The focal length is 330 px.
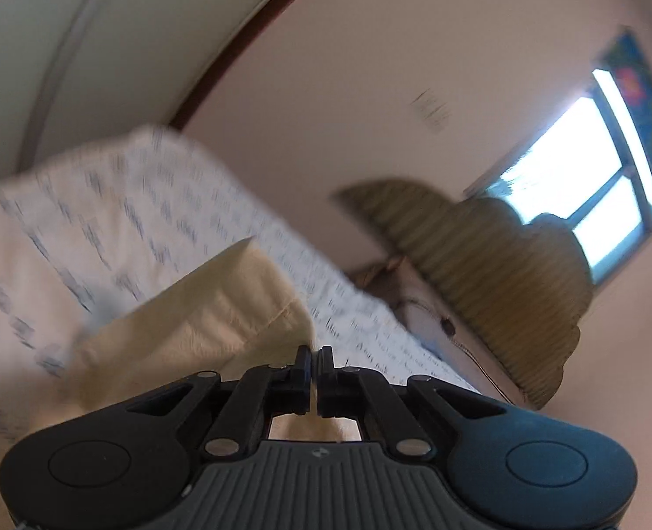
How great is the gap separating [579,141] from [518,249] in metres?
0.666

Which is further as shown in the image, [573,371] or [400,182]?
[573,371]

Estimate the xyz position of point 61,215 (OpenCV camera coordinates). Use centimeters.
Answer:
(-26.4, -5.2, 24.3)

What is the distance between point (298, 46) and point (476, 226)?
3.522 ft

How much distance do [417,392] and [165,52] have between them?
1.054m

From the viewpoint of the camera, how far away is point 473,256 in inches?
55.11

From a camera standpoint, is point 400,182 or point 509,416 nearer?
point 509,416

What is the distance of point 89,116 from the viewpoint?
25.00 inches

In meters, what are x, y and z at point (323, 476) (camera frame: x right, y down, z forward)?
(0.000, 0.040, 0.052)

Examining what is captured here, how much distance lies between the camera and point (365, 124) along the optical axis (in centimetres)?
122.5

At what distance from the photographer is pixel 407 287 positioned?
1.231 meters

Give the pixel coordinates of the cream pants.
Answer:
(201,320)

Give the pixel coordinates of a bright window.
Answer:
[585, 176]

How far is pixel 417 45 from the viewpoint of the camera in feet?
3.447

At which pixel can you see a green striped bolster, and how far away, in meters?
(489, 254), 1.388 meters

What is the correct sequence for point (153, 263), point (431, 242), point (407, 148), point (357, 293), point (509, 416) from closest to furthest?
point (509, 416) → point (153, 263) → point (357, 293) → point (407, 148) → point (431, 242)

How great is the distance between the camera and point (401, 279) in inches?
50.84

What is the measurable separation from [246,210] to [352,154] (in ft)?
2.818

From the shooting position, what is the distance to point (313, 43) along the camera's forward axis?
1082 millimetres

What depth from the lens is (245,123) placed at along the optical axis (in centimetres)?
125.1

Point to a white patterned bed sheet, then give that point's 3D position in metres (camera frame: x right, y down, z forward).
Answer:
[118, 210], at (-0.233, -0.063, 0.310)
